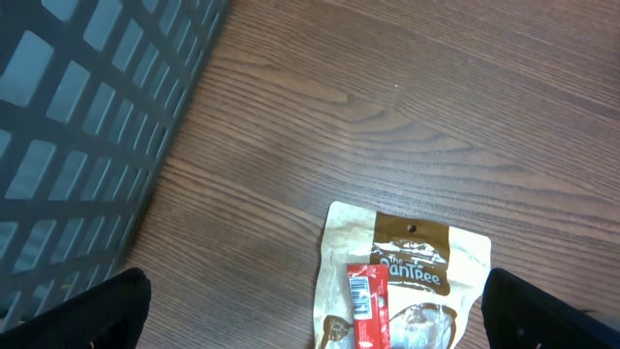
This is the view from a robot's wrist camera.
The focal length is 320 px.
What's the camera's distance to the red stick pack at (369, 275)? The distance between the lens and the red stick pack is 260mm.
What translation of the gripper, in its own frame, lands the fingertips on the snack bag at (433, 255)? Using the gripper's own axes, the move from the fingertips to the snack bag at (433, 255) is 108mm to the right, 113mm down and 147mm forward.
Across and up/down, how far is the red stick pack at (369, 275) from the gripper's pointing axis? The sideways and vertical offset from the gripper's axis to the red stick pack at (369, 275) is 48mm to the right and 117mm down.
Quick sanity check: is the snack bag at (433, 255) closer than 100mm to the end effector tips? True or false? False
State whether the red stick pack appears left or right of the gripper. The red stick pack is positioned to the gripper's right.
